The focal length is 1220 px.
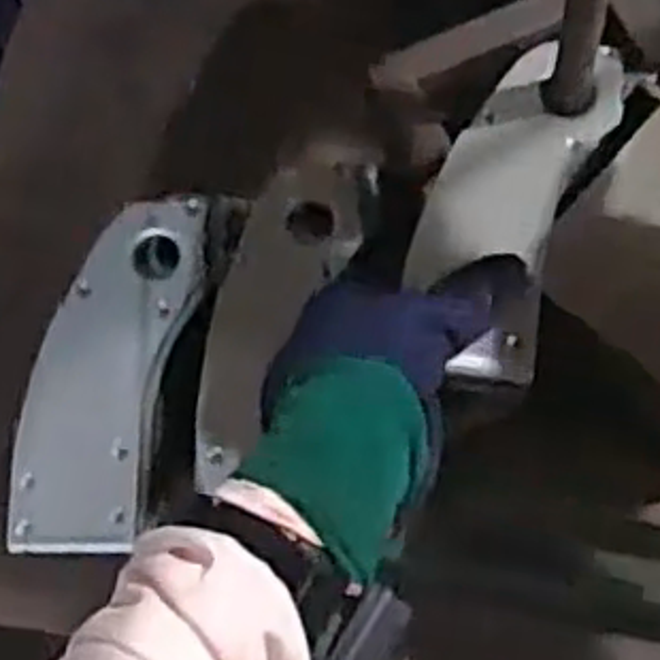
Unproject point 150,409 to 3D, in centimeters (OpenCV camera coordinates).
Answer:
(-8.6, 3.8, 60.6)

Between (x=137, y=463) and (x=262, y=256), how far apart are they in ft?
0.383

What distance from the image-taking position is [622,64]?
56.0 centimetres

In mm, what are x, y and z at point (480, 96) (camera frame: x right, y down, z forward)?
(69, -108, 558)

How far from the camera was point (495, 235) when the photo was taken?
21.06 inches

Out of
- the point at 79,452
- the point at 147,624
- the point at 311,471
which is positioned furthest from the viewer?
the point at 79,452

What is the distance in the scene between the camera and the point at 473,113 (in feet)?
1.826

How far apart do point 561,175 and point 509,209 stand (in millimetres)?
29

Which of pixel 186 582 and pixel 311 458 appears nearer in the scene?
pixel 186 582

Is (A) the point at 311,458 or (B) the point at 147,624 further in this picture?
(A) the point at 311,458

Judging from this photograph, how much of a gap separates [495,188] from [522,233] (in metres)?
0.025

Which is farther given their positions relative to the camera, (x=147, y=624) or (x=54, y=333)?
(x=54, y=333)

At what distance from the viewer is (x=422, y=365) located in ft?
1.608

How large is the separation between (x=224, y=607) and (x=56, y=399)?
22.3 cm

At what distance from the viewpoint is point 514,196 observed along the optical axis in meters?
0.542

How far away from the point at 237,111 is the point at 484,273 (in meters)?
0.273

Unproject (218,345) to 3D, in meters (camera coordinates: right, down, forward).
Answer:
(-0.054, 0.008, 0.611)

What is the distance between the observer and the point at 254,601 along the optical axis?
0.419m

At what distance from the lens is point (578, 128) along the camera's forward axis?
550 mm

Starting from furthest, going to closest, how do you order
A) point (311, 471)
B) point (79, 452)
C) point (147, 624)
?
1. point (79, 452)
2. point (311, 471)
3. point (147, 624)

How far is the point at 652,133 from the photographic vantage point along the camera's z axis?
550mm

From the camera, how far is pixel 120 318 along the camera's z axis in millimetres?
611

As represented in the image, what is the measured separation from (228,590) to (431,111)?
0.805 feet
